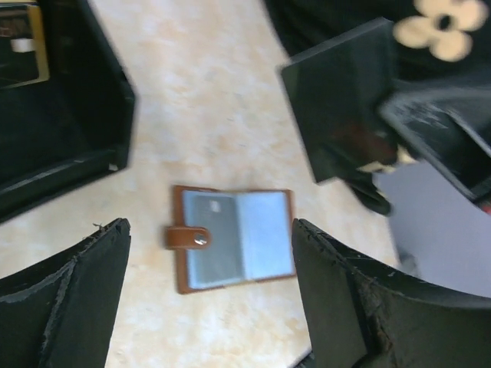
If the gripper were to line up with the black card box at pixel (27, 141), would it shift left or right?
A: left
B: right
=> A
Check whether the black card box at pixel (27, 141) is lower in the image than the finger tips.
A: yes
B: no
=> B
